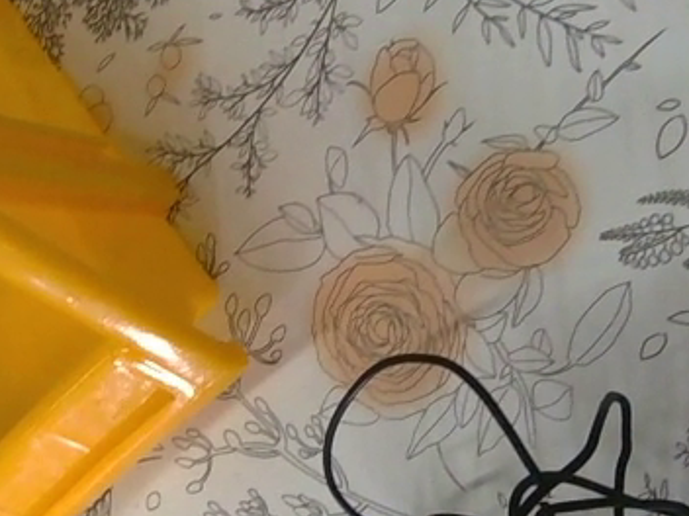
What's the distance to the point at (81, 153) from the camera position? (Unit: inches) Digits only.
7.0
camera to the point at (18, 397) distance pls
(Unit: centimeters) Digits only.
23.1
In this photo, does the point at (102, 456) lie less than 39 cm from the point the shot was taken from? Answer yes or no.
yes
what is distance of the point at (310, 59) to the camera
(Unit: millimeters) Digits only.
187
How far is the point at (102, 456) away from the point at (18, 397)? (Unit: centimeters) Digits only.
6.9
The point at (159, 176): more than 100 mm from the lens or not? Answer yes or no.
yes
